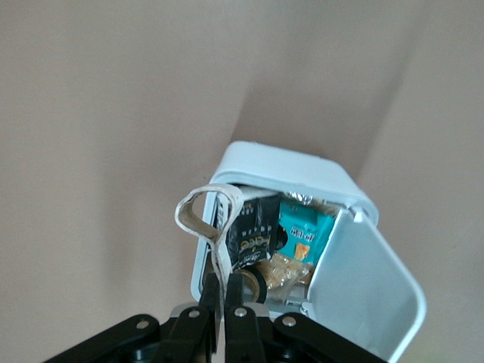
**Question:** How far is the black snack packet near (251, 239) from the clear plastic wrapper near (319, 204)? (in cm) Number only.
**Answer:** 7.1

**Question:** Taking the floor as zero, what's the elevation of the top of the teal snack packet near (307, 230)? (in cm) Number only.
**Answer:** 10.2

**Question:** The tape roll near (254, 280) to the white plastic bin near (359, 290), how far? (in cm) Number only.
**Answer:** 10.4

